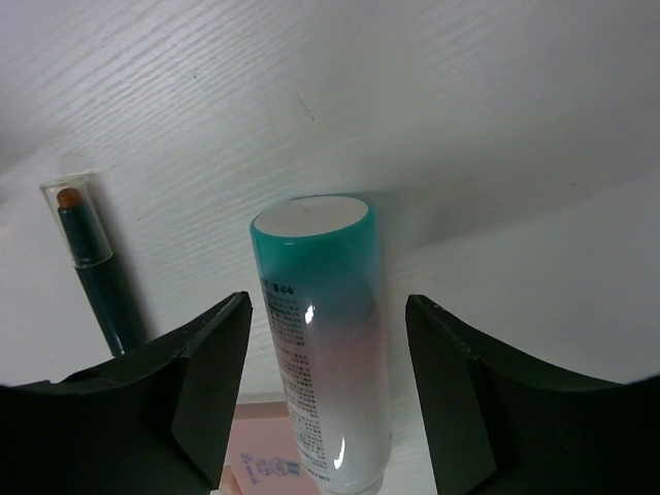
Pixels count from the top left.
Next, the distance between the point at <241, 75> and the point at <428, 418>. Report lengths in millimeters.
In the real scene, the point at <241, 75> and the point at <428, 418> are separated by 131mm, point to point.
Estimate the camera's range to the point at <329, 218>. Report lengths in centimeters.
The point at <329, 218> appears at a camera distance of 12.7cm.
